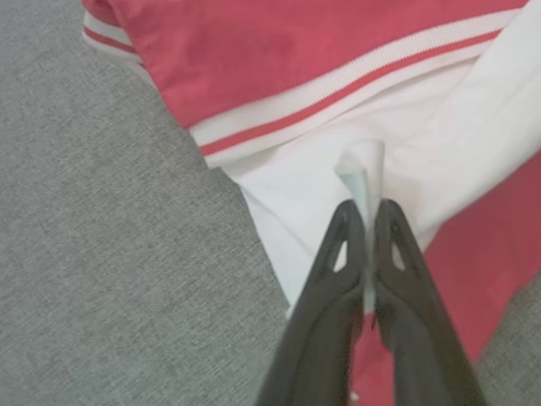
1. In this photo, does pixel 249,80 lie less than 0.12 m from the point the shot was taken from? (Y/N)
N
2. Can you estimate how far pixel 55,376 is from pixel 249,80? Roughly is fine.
About 0.12 m apart.
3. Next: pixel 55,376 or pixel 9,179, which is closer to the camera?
Pixel 55,376 is nearer.
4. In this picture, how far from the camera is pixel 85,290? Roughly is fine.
Depth: 0.17 m.
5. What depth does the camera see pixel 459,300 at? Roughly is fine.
Pixel 459,300 sits about 0.12 m away.
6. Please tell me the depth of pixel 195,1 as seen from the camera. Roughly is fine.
That's 0.15 m.
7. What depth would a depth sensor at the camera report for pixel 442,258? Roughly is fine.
Close to 0.13 m.
